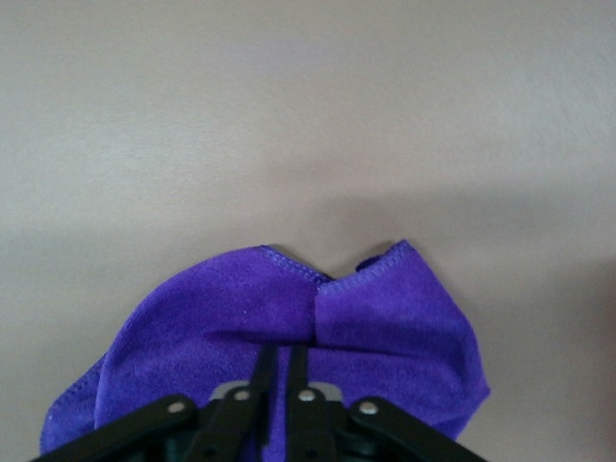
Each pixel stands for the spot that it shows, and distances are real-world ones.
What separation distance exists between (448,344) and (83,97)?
8.97 inches

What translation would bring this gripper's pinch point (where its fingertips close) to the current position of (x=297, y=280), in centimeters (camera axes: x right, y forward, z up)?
(0.4, 3.3, 3.4)

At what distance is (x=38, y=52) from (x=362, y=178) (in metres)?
0.182

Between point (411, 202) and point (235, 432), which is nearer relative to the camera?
point (235, 432)

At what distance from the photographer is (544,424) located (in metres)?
0.211

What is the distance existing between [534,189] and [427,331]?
0.305ft

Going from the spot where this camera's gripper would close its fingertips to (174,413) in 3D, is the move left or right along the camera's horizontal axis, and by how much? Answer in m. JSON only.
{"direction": "left", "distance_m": 0.028}

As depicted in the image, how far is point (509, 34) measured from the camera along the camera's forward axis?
183 mm

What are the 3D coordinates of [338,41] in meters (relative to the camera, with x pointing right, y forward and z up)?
(0.014, 0.187, 0.096)

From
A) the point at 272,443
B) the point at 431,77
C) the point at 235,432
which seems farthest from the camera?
the point at 431,77

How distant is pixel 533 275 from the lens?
199 mm

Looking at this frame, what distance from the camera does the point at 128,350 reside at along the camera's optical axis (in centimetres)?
18.6

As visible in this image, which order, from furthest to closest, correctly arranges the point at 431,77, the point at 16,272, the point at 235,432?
the point at 16,272, the point at 431,77, the point at 235,432

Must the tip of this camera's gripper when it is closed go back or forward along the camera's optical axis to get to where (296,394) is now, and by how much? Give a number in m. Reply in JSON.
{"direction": "back", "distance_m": 0.046}

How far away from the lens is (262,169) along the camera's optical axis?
197 millimetres

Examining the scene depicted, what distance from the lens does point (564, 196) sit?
0.632 feet

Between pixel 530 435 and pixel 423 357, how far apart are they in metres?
0.094

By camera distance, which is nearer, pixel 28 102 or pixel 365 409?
pixel 365 409

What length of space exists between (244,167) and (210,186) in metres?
0.021

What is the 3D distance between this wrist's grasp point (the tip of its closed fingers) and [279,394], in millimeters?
12

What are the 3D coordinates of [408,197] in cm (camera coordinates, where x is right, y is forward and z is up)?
(5.2, 19.6, 1.8)

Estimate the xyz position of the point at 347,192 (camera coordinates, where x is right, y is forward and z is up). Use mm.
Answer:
(20, 197, 21)

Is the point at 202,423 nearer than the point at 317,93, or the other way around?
the point at 202,423

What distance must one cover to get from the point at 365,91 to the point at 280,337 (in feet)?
0.444

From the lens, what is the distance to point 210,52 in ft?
0.623

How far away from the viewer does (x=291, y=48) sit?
188 mm

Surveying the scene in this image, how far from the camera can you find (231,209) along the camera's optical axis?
201mm
